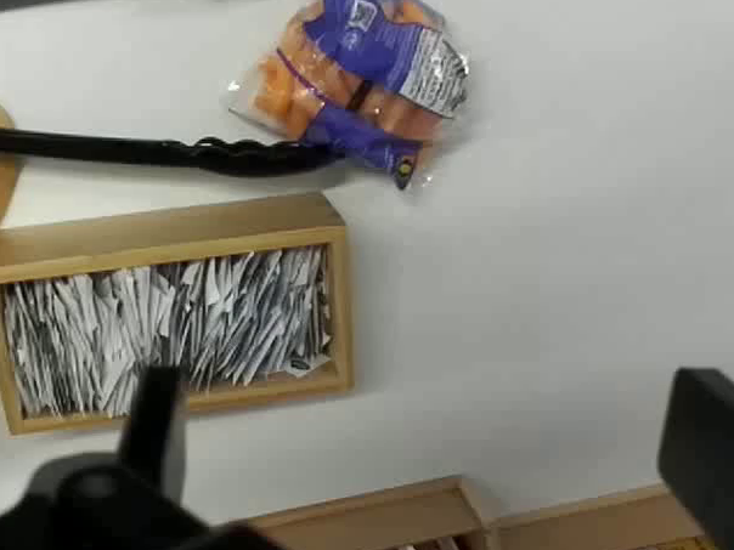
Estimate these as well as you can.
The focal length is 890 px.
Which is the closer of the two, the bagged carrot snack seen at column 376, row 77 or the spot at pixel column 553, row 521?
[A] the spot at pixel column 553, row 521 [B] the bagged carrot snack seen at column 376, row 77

B

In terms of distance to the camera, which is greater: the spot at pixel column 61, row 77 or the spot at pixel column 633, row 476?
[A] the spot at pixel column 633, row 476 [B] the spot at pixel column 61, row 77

A

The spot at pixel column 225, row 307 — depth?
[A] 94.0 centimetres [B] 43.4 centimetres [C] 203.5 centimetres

B

